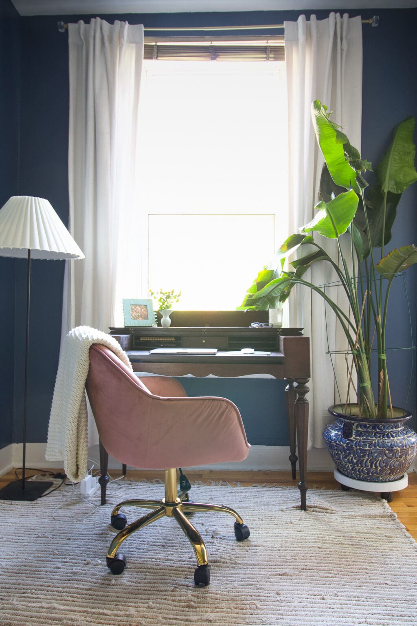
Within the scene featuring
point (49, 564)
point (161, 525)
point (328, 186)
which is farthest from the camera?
point (328, 186)

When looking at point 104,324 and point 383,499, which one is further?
point 104,324

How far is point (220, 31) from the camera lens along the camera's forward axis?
2.73 m

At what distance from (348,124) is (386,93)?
367 millimetres

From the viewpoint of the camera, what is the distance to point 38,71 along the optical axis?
9.12ft

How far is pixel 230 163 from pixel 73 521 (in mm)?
2282

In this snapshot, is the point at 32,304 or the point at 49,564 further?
the point at 32,304

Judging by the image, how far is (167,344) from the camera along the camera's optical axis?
2363 mm

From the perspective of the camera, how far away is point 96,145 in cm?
263

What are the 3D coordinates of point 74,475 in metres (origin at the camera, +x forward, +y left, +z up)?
(1.51, 0.48, -0.58)

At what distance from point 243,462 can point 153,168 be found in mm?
2008

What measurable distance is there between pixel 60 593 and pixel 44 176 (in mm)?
2342

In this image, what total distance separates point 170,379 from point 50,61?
7.39 feet

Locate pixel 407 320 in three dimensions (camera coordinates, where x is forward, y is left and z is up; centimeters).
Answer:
(267, -124, -5)

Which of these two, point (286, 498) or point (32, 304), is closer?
point (286, 498)

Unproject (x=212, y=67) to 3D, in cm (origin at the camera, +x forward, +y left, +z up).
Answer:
(282, -3, 162)

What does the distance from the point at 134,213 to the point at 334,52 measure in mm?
1564

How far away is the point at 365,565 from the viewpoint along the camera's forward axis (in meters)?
1.63

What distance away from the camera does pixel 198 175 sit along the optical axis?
286 centimetres

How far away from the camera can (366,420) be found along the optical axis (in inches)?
85.3

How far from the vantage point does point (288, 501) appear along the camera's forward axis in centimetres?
218

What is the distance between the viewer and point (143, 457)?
1.47 meters

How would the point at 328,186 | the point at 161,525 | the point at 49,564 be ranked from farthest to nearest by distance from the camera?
the point at 328,186, the point at 161,525, the point at 49,564
